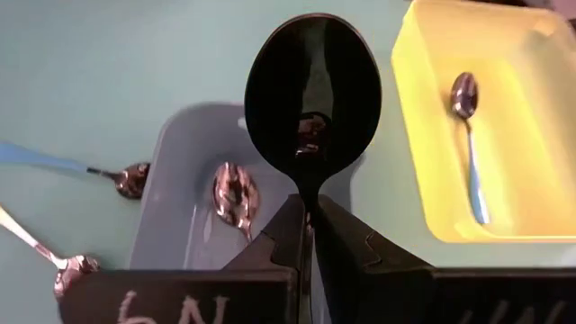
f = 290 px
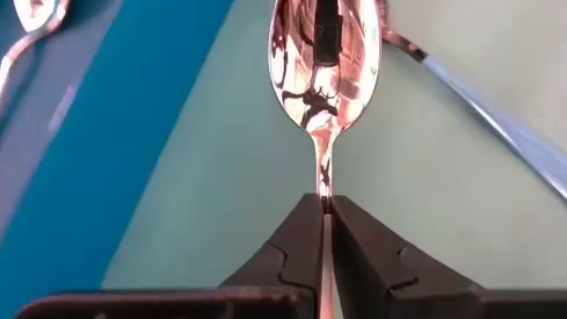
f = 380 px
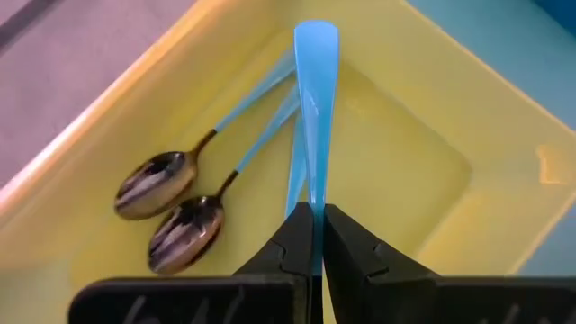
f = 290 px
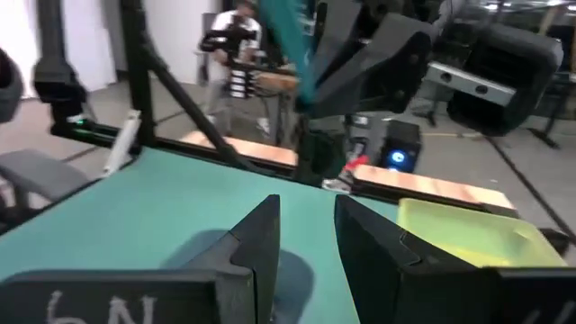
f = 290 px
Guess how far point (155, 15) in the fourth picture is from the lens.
3333 millimetres
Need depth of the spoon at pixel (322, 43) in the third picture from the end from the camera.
110 millimetres
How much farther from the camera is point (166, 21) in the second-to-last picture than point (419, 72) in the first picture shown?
806 millimetres
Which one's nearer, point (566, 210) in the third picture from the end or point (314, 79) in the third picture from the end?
Point (314, 79) in the third picture from the end
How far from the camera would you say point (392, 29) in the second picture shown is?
160 millimetres
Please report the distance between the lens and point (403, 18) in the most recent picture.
162 millimetres
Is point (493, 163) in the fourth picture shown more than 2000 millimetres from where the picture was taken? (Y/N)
Y
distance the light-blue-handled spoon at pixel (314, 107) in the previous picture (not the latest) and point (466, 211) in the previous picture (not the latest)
139 millimetres
